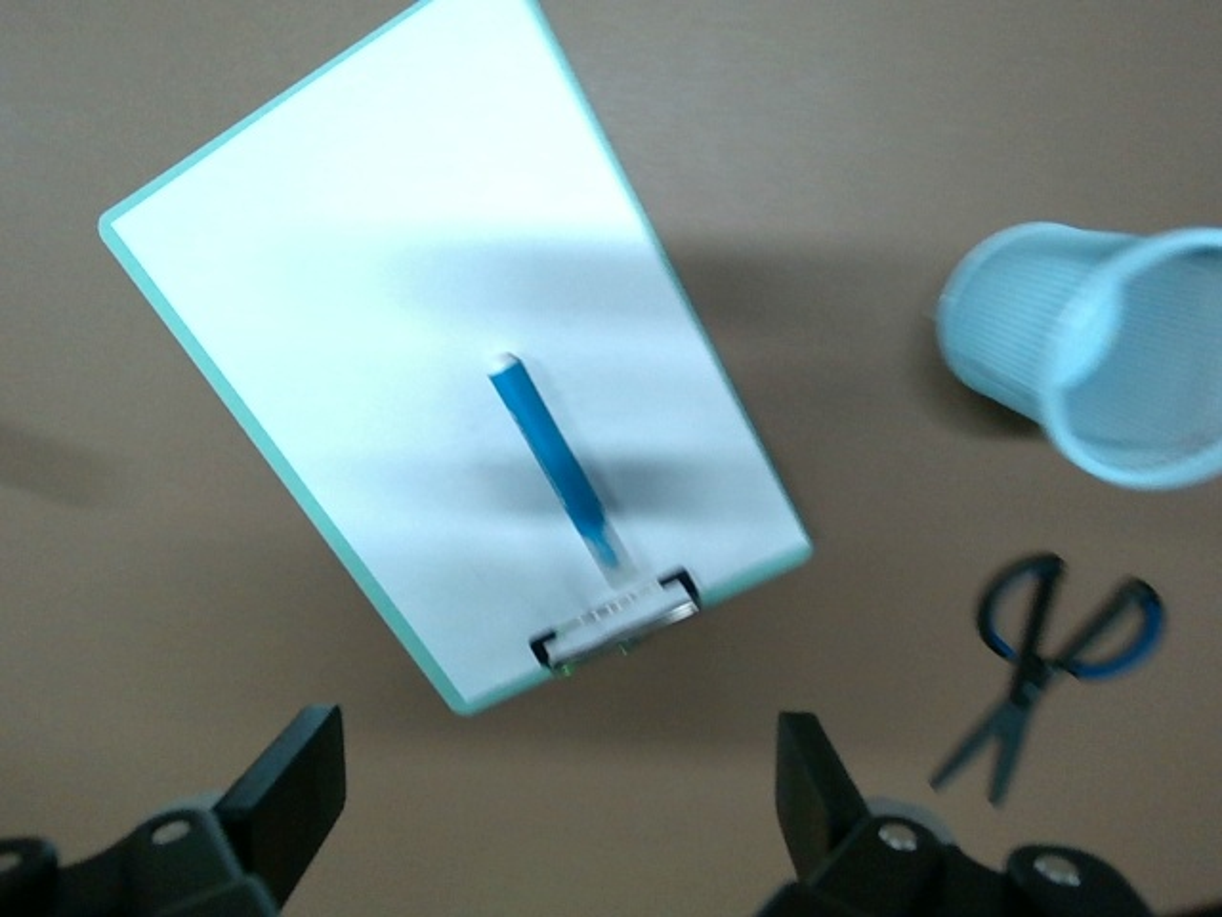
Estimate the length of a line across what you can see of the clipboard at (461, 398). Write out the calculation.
True size ≈ 30.7 cm
Edges: (301, 82), (591, 654)
Size in pixels = √((591 - 301)² + (654 - 82)²) = 641 px
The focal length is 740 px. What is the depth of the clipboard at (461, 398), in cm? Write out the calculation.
Distance from the camera = focal length × true size / size in pixels = 740 × 30.7 / 641 = 35.4 cm
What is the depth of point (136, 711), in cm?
42.8
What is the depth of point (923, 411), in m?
0.361
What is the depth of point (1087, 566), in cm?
38.8
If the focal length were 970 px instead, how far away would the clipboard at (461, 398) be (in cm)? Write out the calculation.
Distance from the camera = focal length × true size / size in pixels = 970 × 30.7 / 641 = 46.5 cm
